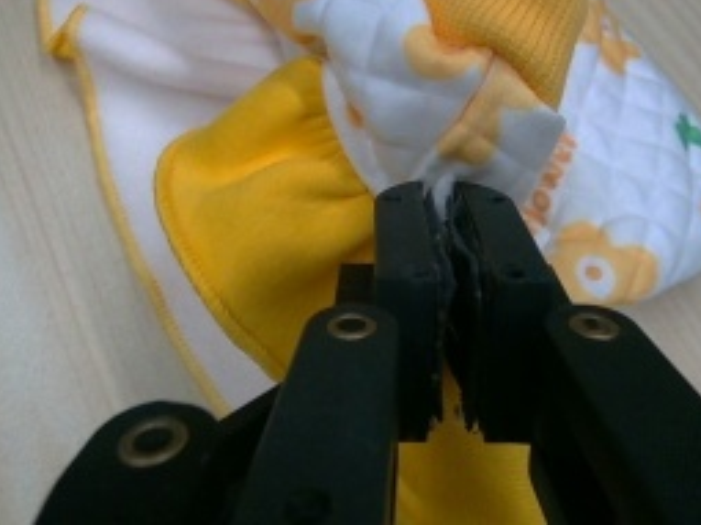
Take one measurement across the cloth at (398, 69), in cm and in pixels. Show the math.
True span ≈ 14.1 cm
Opposite edges: (96, 150), (606, 14)
Span in pixels = √((606 − 96)² + (150 − 14)²) = 528 px
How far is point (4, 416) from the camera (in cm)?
12.9
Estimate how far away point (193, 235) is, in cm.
10.5
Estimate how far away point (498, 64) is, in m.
0.094
